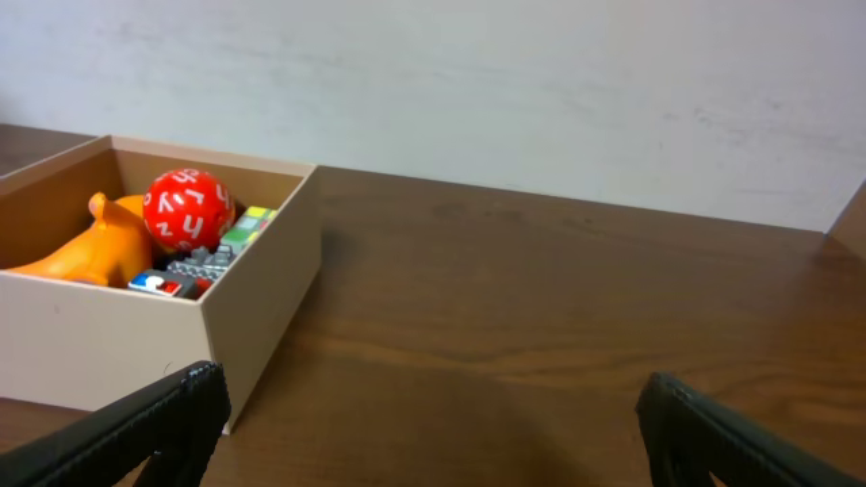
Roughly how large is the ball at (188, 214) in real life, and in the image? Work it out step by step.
Physical span ≈ 5.9 cm
Edges: (188, 169), (188, 249)
Span in the image = 249 - 169 = 80 px
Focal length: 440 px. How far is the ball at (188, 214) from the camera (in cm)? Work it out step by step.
Depth = focal length × physical span / span in the image = 440 × 5.9 / 80 = 32.5 cm
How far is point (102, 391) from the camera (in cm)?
24.9
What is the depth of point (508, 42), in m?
0.522
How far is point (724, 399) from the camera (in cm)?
32.9
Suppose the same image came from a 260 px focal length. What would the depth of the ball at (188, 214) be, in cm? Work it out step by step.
Depth = focal length × physical span / span in the image = 260 × 5.9 / 80 = 19.2 cm
